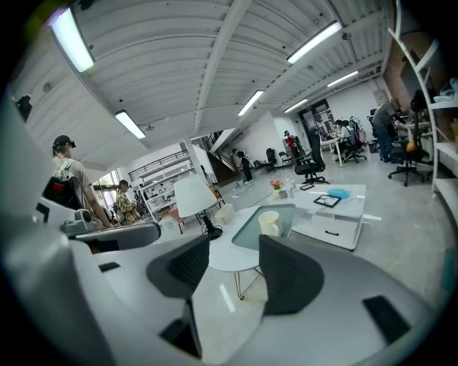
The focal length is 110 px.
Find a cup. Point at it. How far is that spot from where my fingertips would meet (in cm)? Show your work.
Where the fingertips would meet: at (224, 233), depth ≈ 10.7 cm
Cup: at (269, 223), depth ≈ 36.4 cm
Forward = object depth − fingertip depth = 36.4 − 10.7 = 25.7 cm
Right of the fingertips ≈ 14.2 cm
Down from the fingertips ≈ 9.5 cm
Straight-line distance = √(forward² + right² + down²) = √(25.7² + 14.2² + 9.5²) = 30.9 cm
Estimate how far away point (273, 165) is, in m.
5.235
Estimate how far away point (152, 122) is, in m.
2.165
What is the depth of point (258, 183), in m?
4.034
